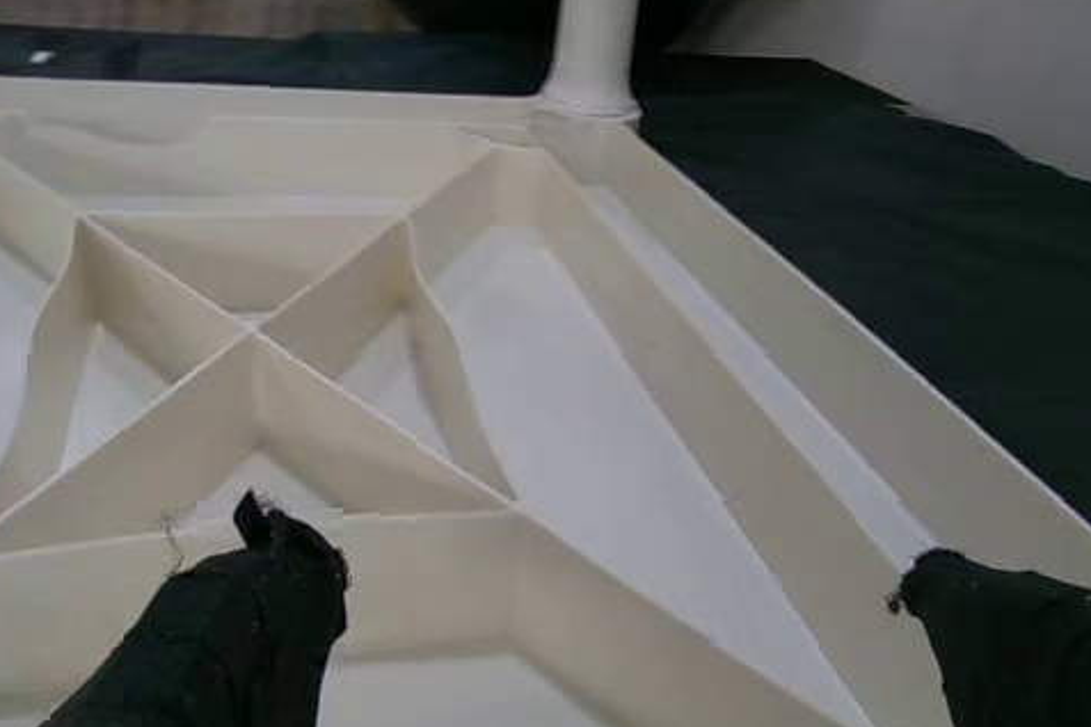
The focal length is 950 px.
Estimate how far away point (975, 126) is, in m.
0.666
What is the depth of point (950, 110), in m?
0.684
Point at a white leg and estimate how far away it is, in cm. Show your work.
Location: (586, 88)
Endpoints: (559, 14), (634, 19)
Size in pixels = sqrt((634 - 559)**2 + (19 - 14)**2) = 75 px
Actual size ~ 3.6 cm
Depth = focal length * actual size / size in pixels = 950 * 3.6 / 75 = 45.6 cm
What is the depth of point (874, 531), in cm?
22.5
